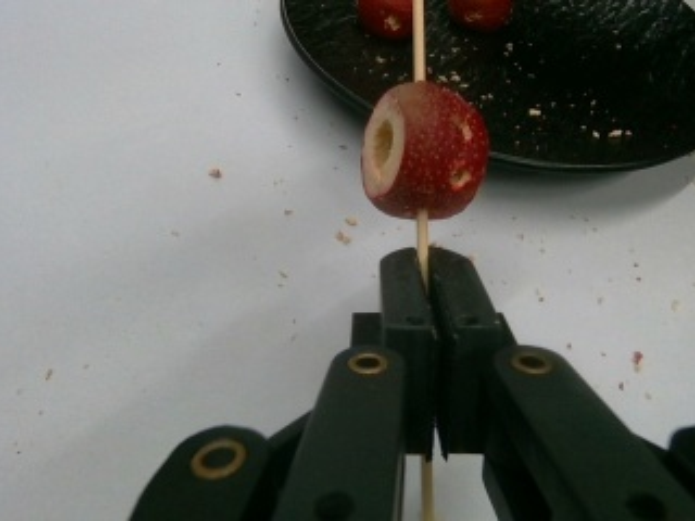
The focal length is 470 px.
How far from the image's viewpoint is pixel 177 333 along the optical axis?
14.0 cm

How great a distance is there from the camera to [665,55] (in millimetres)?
219

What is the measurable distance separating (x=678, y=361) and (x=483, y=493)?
0.079 metres

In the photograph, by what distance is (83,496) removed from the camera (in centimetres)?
11.5

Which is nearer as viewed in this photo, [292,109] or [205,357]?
[205,357]

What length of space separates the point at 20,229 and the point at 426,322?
5.76 inches

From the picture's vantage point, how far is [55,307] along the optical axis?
14.3 cm

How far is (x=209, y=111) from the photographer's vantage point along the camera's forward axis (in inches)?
7.74

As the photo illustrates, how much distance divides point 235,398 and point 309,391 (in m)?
0.020

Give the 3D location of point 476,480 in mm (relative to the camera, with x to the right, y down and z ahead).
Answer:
(33, 56, 118)

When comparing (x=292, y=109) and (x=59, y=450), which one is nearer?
(x=59, y=450)

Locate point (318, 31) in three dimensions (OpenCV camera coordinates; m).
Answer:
(-0.012, -0.098, 0.202)

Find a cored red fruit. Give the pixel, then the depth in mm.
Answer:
[424,153], 80 mm

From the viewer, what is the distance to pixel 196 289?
0.489ft

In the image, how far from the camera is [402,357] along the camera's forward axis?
2.99 inches

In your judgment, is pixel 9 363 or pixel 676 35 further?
pixel 676 35

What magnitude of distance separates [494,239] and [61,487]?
0.476 feet

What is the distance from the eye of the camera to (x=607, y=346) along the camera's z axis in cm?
14.5

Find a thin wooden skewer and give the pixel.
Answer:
(418, 51)
